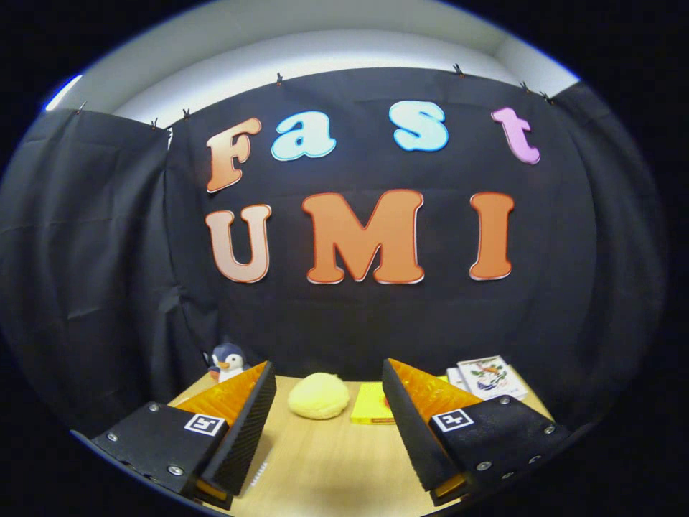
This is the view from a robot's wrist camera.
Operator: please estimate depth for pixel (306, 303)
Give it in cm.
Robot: roughly 76.7 cm
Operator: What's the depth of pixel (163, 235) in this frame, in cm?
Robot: roughly 86.8 cm
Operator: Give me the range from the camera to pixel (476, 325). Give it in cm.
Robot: roughly 63.6 cm
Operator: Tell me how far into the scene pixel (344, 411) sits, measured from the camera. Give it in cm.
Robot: roughly 52.9 cm
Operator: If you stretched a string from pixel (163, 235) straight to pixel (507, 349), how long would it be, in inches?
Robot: roughly 59.8 in
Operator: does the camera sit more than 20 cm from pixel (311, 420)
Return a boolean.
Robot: true
